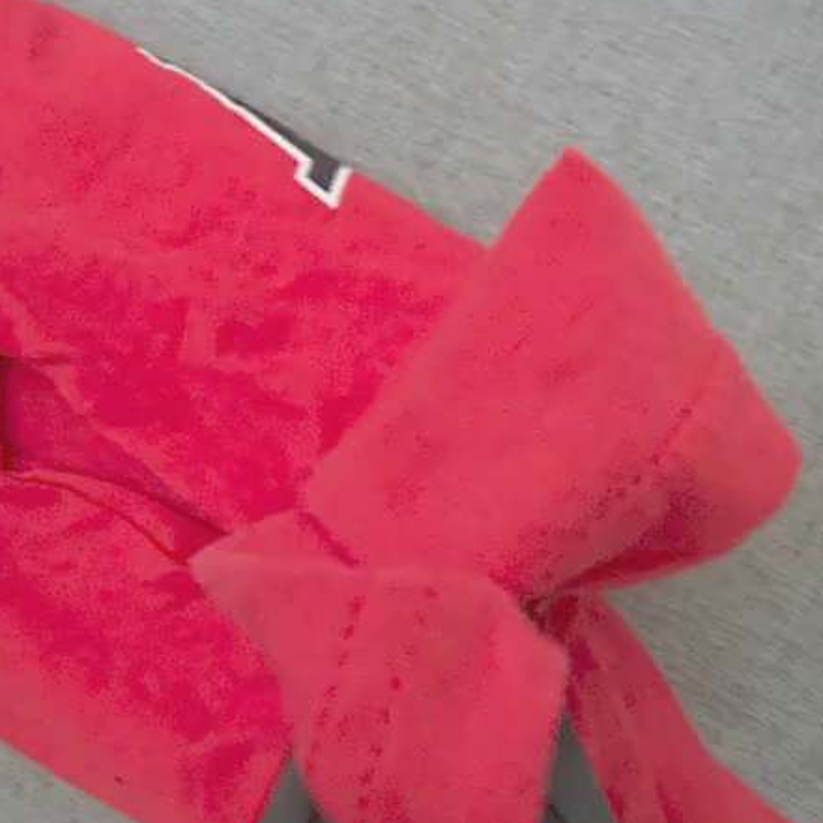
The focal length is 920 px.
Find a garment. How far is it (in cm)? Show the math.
Location: (206, 453)
Edges: (129, 814), (428, 217)
Size in the image = √((428 − 129)² + (814 − 217)²) = 668 px
Actual size ≈ 14.6 cm
Distance = focal length × actual size / size in the image = 920 × 14.6 / 668 = 20.1 cm
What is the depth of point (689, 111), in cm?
21.1
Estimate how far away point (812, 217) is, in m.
0.20
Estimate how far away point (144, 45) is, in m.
0.23
